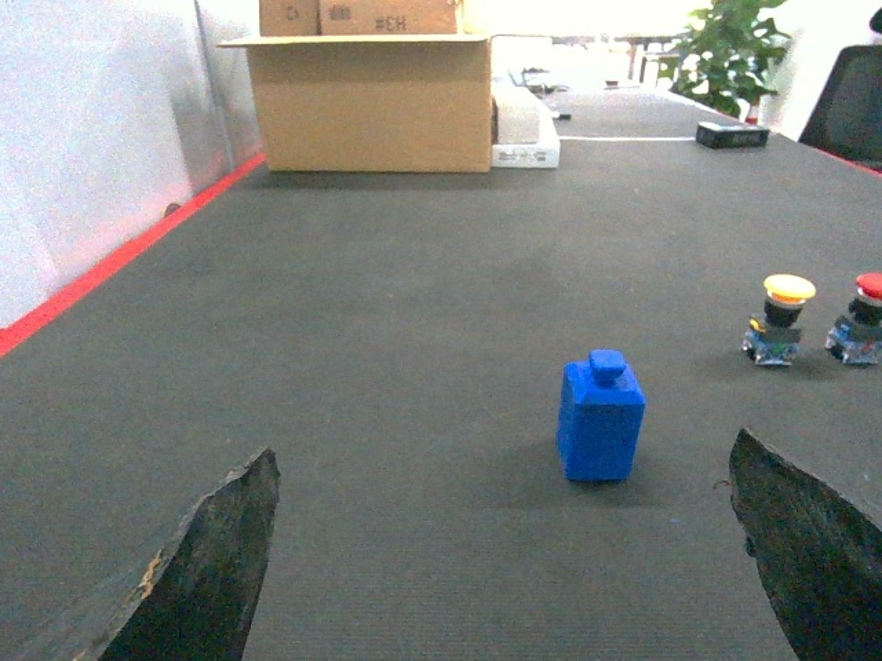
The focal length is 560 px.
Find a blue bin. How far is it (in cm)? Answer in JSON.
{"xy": [601, 395], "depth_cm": 35.8}
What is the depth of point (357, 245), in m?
0.79
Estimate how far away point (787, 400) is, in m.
0.47
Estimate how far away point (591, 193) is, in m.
1.00
